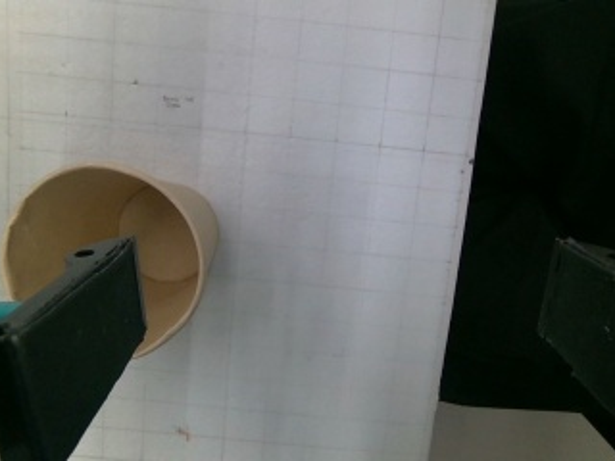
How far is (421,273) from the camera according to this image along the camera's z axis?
0.768 ft

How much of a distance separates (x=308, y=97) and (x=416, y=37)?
0.064 meters

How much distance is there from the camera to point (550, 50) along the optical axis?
320 millimetres

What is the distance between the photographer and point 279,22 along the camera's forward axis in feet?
0.700

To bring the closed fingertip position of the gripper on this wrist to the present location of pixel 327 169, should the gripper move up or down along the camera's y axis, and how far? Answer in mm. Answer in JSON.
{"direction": "up", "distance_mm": 40}

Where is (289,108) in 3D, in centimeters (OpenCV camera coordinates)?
(-1.0, -6.4, 22.0)

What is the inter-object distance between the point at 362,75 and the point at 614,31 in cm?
22.3

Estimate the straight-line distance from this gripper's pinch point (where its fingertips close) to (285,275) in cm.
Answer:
12.1

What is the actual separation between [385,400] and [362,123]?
15.8 centimetres

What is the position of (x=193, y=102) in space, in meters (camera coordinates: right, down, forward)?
(-0.060, -0.067, 0.218)

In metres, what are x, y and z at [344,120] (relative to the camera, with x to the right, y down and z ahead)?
(0.020, -0.058, 0.221)

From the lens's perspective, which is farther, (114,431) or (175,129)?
(114,431)

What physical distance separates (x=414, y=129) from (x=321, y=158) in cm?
5.1

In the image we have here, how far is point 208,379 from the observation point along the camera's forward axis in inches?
9.40

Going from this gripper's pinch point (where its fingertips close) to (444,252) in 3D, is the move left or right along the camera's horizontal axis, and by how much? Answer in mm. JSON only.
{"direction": "right", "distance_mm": 69}

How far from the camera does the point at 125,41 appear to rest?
0.212 meters

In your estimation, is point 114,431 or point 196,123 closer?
point 196,123

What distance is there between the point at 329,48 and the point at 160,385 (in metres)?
0.208

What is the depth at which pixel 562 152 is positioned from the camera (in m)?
0.336

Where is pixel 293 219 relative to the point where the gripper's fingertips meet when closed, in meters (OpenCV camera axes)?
(-0.015, -0.013, 0.114)

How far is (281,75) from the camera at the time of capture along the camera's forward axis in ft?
0.712

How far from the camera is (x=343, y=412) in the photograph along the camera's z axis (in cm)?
24.4

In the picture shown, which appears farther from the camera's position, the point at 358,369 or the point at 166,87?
the point at 358,369

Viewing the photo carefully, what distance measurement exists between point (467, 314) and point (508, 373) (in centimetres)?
6.9

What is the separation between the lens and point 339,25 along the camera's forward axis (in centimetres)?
21.5
